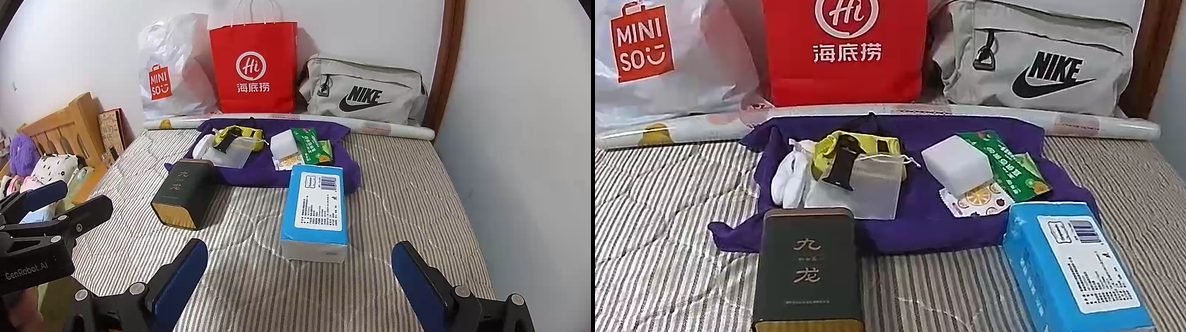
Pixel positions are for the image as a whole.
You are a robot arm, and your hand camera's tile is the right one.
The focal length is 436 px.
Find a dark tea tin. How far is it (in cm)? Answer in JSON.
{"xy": [810, 282], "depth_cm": 31.5}
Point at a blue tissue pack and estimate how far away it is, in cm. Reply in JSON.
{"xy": [1075, 278], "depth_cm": 33.1}
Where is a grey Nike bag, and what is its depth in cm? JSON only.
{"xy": [1037, 59], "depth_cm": 57.9}
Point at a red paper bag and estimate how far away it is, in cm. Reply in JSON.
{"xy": [846, 8], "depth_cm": 53.3}
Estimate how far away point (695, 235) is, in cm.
43.3
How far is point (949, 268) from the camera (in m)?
0.417
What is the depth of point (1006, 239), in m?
0.423
